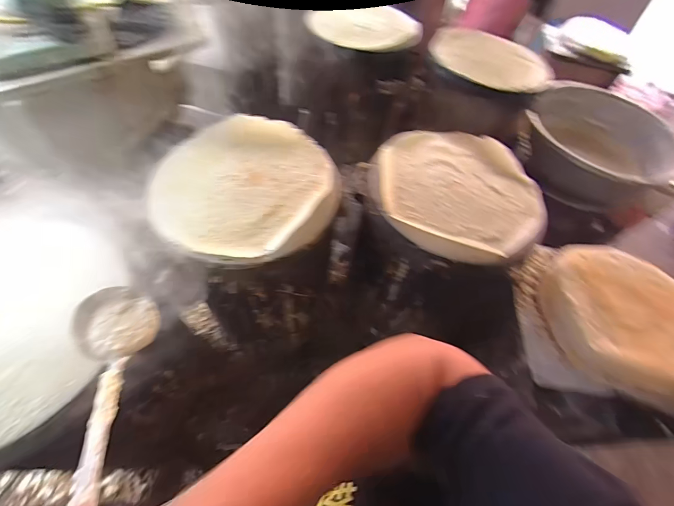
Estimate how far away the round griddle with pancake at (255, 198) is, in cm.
65.9
